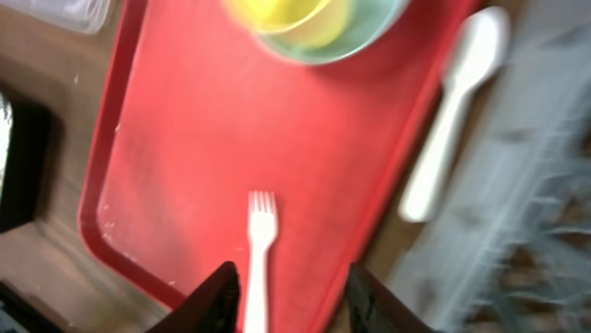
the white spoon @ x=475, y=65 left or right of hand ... right
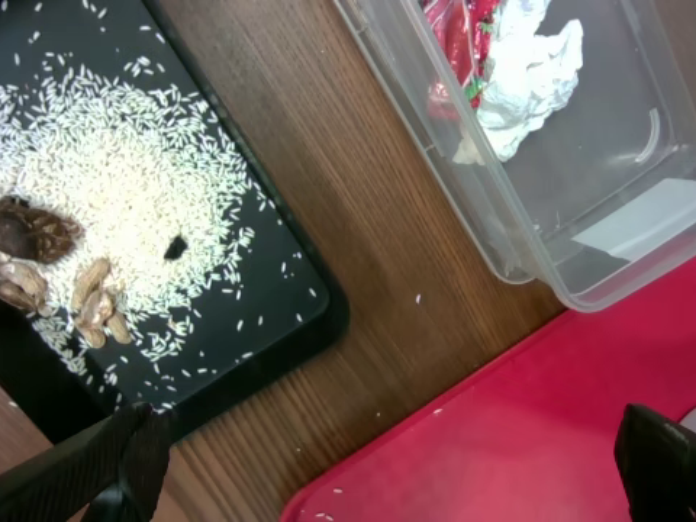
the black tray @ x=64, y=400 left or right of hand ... left
